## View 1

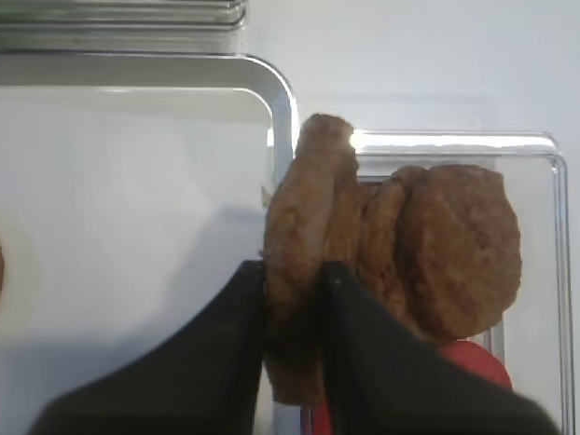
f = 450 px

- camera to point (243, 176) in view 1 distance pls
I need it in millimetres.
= 258
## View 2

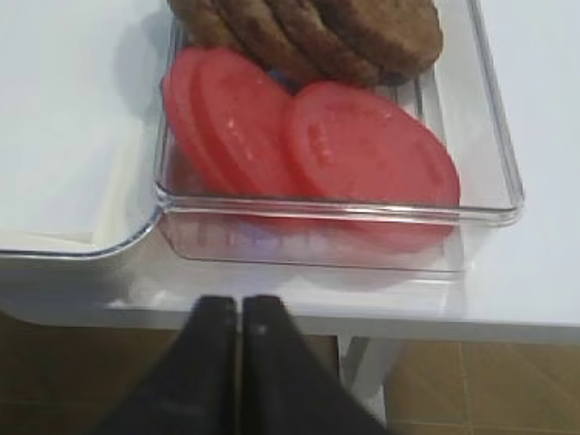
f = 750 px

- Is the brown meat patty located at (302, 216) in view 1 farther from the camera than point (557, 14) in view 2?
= no
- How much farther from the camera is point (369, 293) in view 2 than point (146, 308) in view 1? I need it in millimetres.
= 56
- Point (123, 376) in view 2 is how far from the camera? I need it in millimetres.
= 1089
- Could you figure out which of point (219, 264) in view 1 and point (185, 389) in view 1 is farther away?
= point (219, 264) in view 1
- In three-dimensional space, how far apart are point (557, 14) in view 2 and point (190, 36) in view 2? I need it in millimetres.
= 211
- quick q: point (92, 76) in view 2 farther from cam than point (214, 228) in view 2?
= yes
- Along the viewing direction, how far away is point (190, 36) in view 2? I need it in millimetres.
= 317
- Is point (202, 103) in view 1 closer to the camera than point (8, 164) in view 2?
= yes
